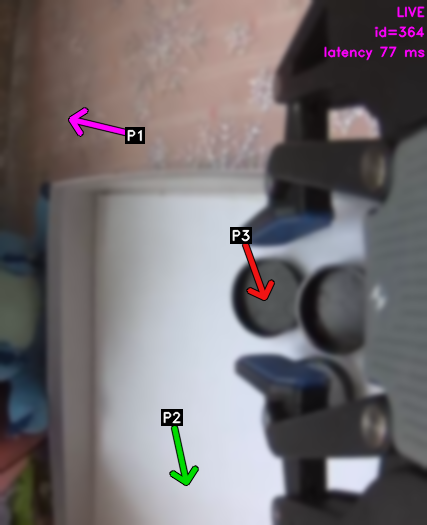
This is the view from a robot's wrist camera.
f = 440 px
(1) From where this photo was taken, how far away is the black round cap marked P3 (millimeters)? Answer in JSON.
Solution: {"value_mm": 186}
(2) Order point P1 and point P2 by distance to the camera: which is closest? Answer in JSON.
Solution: {"value": "point P2"}
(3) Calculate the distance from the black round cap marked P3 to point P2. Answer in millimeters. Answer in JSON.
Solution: {"value_mm": 117}
